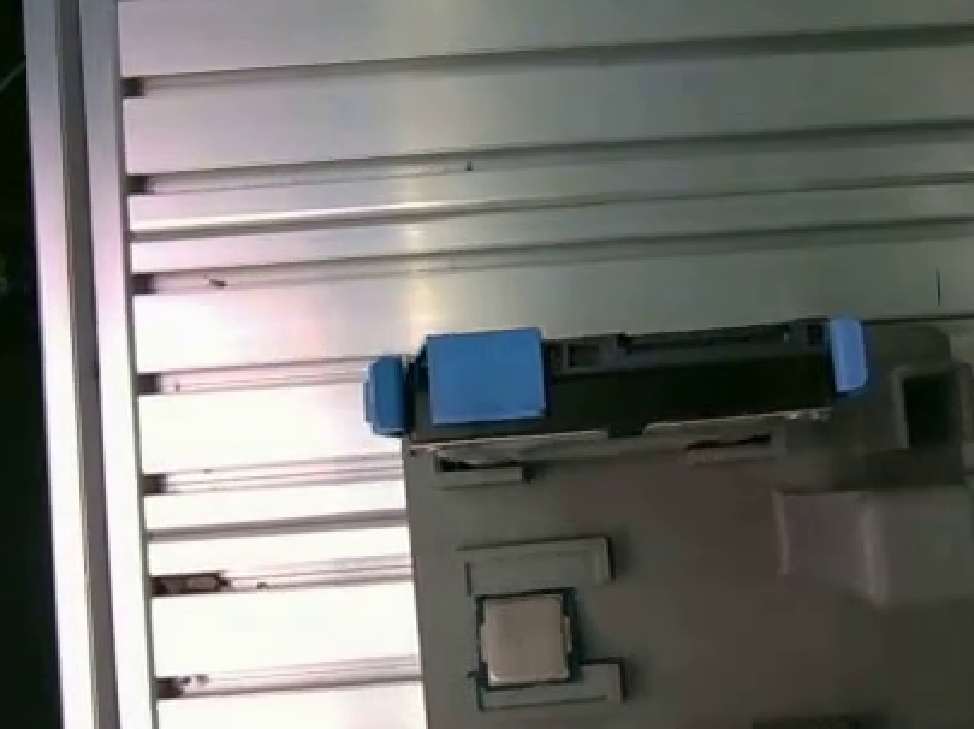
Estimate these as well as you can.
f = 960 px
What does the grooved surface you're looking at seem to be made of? Bare metal, probably aluminium
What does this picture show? A computer processor sits in a grey moulded tray, next to a black part with blue pieces on it, all on a grooved metal surface.
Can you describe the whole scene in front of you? I'm looking at a shiny, grooved metal surface with a grey moulded tray at the lower right. A square processor rests in the tray, and a long black part with blue pieces lies along the tray's upper edge. Bright light reflects off the metal on the left, and the far left edge of the view is dark.
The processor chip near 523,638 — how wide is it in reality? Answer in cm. 3.4
